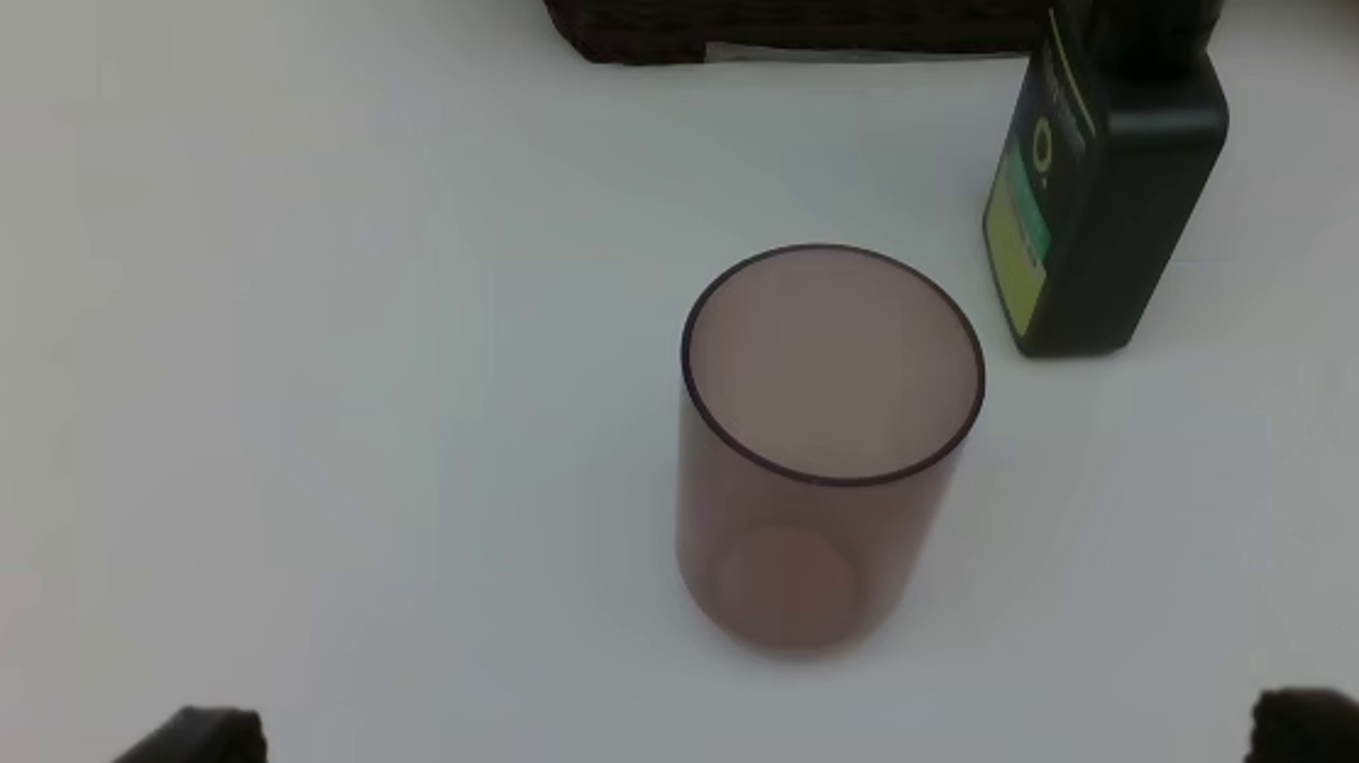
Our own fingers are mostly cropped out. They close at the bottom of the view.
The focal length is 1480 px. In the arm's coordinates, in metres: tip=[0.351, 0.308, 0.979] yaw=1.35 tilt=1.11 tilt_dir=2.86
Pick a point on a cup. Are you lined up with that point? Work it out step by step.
Cup: at (829, 446)
Where the gripper would land if lowered straight down: below the image
Offset right in the image: about 0.052 m
Offset up in the image: about 0.191 m
Image right, in the arm's axes = (cos(yaw), sin(yaw)) = (cos(1.35), sin(1.35)) = (0.219, 0.976)
Image up, in the arm's axes = (-sin(yaw), cos(yaw)) = (-0.976, 0.219)
Move = offset right * image right + offset up * image up = 0.052 * (0.219, 0.976) + 0.191 * (-0.976, 0.219) = (-0.175, 0.093) m
Goal = tip + move = (0.351, 0.308) + (-0.175, 0.093) = (0.176, 0.401) m
Length of the move = sqrt((-0.175)^2 + 0.093^2) = 0.198 m
Lined up (within 0.02 m)? 0.198 >= 0.02, so no
